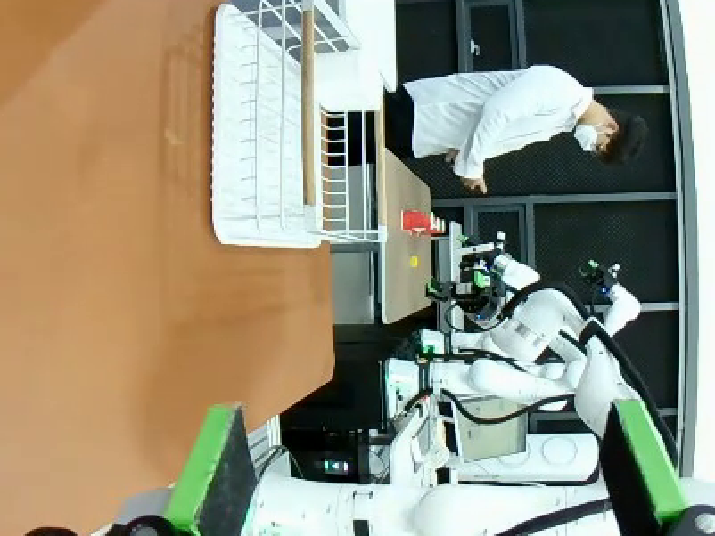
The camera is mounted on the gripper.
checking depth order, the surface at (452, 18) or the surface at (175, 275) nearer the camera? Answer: the surface at (175, 275)
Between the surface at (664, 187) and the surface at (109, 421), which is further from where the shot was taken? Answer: the surface at (664, 187)
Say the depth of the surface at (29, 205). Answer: 0.46 metres
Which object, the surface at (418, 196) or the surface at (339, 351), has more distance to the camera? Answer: the surface at (418, 196)
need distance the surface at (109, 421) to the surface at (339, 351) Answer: 1.68 metres
